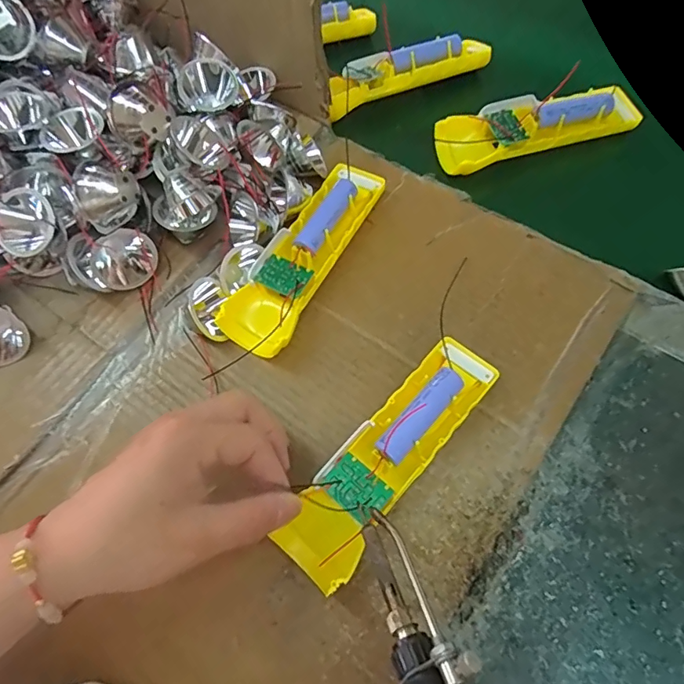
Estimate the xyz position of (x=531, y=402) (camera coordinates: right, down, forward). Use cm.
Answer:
(11.7, 3.7, 30.1)

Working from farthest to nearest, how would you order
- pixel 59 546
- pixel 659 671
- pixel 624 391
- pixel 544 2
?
1. pixel 544 2
2. pixel 624 391
3. pixel 659 671
4. pixel 59 546

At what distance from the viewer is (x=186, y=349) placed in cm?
33.9

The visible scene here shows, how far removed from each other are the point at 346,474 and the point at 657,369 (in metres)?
0.204

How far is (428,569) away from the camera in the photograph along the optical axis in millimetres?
273

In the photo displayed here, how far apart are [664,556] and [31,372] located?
15.81 inches

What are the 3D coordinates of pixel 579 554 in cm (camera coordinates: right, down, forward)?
(13.3, 11.9, 27.3)

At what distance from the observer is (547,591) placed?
26.8 centimetres

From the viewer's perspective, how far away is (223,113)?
359 millimetres

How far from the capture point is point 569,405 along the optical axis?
0.296 meters

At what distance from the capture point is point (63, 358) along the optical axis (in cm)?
33.2

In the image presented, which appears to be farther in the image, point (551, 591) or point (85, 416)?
point (85, 416)

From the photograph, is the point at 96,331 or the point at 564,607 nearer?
the point at 564,607

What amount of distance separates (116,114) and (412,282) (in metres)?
0.222

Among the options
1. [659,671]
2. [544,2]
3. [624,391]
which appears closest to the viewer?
[659,671]

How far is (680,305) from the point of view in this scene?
1.030 ft

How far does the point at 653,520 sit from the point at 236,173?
342mm

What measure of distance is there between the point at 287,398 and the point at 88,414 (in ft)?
0.429

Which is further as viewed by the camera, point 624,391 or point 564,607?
point 624,391

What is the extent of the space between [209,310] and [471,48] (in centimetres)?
29.8

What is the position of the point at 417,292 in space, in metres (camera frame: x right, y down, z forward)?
(0.052, -0.034, 0.337)

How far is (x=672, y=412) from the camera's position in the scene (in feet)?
0.961

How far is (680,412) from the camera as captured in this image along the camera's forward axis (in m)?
0.292
